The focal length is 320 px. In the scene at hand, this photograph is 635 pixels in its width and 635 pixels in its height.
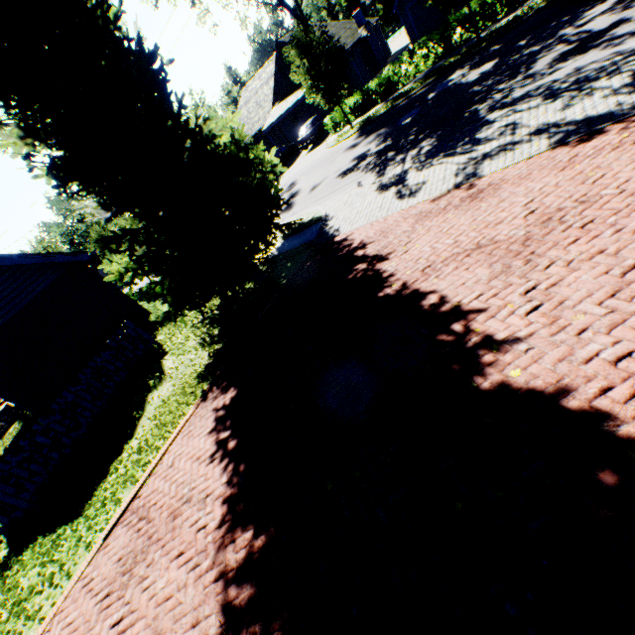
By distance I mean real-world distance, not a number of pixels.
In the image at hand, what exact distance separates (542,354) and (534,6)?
19.5 m

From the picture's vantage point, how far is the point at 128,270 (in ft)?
30.2

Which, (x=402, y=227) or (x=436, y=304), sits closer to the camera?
(x=436, y=304)

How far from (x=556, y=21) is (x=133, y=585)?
20389 millimetres

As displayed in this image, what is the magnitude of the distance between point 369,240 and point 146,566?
8560 millimetres

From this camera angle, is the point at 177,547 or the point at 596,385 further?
the point at 177,547

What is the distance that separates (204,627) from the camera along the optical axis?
11.8 ft

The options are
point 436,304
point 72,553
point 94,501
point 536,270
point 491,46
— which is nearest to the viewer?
point 536,270

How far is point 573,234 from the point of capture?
4.77 meters

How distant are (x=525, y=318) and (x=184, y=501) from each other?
6.01 m

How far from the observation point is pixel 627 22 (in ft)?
28.3

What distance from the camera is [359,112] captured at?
22.7 meters

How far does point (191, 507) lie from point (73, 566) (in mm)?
3159

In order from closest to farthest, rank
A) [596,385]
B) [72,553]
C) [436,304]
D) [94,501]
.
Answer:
[596,385] → [436,304] → [72,553] → [94,501]

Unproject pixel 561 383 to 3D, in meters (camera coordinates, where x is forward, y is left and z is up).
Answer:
(3.28, -2.52, -0.68)

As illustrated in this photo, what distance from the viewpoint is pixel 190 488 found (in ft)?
18.2

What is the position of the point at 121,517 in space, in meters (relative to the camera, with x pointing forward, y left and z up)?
(6.14, 3.79, -3.87)

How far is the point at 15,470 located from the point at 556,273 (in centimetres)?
1263

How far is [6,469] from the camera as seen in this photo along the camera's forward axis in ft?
26.6

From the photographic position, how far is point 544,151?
721 cm

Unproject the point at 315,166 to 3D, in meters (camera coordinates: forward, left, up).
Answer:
(21.52, 0.17, 10.25)

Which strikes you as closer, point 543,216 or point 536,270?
point 536,270

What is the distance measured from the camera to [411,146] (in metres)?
12.6
